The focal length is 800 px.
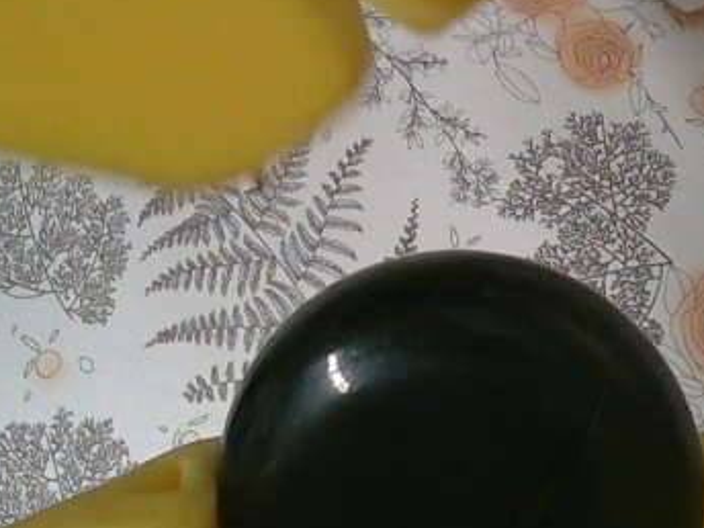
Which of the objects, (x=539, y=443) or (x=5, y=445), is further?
(x=5, y=445)

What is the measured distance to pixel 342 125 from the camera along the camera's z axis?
287 mm

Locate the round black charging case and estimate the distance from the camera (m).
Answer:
(461, 500), 0.075 m

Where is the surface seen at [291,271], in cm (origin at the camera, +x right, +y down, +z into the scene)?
(-2.0, 0.2, 27.7)

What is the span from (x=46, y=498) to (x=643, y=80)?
0.797ft

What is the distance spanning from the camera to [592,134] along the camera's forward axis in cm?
26.7

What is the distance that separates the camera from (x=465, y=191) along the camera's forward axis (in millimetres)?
271

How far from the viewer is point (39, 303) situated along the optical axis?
0.963 ft

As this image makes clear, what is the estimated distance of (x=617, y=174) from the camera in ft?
0.86

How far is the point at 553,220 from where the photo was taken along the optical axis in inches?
10.34

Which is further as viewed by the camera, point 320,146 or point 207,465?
point 320,146

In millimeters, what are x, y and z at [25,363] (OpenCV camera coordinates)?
(-110, 33, 289)

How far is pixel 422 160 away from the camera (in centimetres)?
27.7

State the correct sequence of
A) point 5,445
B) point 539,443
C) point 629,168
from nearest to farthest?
point 539,443
point 629,168
point 5,445

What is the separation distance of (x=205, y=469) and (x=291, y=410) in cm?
2.0

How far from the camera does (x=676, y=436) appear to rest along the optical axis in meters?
0.07

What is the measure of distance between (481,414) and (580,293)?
0.02m

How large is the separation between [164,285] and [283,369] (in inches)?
8.42
